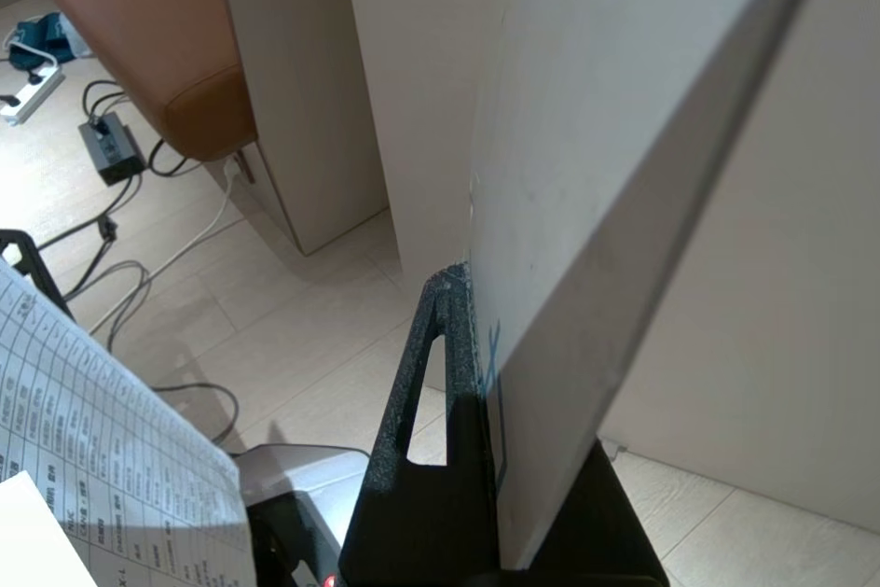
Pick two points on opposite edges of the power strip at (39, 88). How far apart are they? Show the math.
Actual size ≈ 22.0 cm
Edge pixels: (6, 121), (59, 69)
Apparent size = √((59 - 6)² + (121 - 69)²) = 74 px
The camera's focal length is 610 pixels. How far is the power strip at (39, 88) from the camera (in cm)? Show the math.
Depth = focal length × actual size / apparent size = 610 × 22.0 / 74 = 181.4 cm
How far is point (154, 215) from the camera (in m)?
1.427
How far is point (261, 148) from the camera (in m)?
1.082
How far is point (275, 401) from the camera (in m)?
1.116
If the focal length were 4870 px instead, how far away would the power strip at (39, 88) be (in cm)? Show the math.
Depth = focal length × actual size / apparent size = 4870 × 22.0 / 74 = 1447.8 cm
